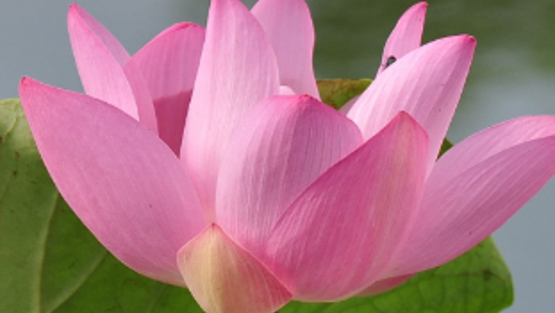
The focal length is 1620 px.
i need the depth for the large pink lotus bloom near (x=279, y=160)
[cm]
62.1

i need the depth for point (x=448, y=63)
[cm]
65.5

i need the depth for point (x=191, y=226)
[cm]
64.5

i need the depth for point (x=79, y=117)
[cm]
61.8

